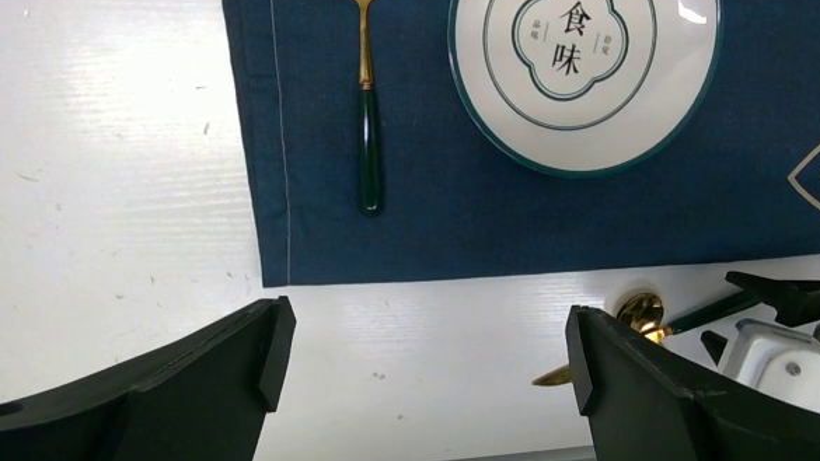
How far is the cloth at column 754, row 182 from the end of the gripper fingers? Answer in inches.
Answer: around 13.9 inches
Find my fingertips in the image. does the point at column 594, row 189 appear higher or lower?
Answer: higher
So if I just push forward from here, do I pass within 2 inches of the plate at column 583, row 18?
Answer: no
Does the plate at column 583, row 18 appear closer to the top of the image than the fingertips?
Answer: yes
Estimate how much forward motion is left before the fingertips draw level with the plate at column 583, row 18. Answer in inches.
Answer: around 10.3 inches
